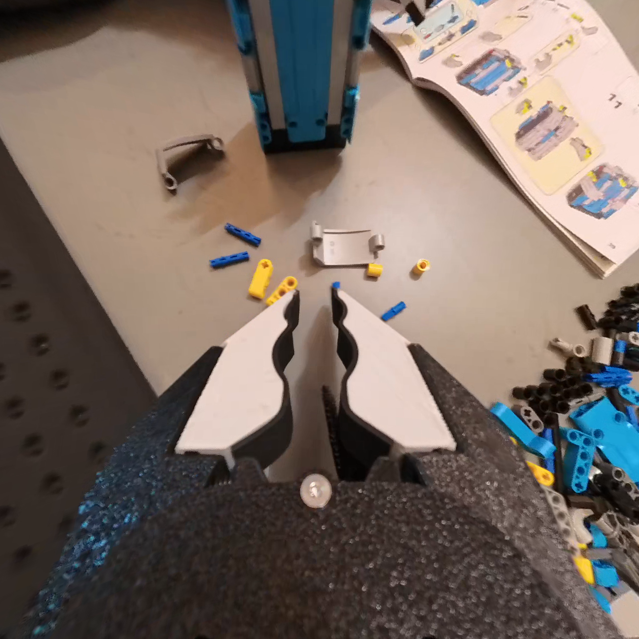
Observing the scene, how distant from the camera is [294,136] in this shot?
6.34 inches

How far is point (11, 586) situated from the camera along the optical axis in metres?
0.121

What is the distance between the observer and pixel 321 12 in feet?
0.345

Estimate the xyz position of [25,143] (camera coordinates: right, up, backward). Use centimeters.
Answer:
(-19.5, 11.7, -17.8)

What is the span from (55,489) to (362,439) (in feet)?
0.515

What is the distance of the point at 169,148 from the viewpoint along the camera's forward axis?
0.156 metres

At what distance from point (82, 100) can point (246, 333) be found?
223 mm

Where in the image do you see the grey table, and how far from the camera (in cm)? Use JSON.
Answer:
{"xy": [449, 179], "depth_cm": 18.3}

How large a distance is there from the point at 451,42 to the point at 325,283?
19.8 cm

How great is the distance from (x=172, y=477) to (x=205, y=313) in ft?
0.391

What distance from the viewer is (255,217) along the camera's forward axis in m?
0.175

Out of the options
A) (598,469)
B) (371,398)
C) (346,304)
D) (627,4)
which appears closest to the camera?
(371,398)

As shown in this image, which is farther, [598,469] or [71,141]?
[71,141]

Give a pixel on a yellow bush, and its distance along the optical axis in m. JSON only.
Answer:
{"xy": [422, 266], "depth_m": 0.170}

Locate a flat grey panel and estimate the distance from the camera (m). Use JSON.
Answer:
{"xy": [342, 249], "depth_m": 0.171}

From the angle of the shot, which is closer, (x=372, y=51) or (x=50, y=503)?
(x=50, y=503)

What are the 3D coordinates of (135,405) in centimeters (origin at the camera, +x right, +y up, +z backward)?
(-9.8, -4.6, -14.2)

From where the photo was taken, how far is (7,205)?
0.509 feet

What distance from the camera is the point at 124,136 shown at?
0.181 metres

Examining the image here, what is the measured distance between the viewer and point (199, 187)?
0.177 meters
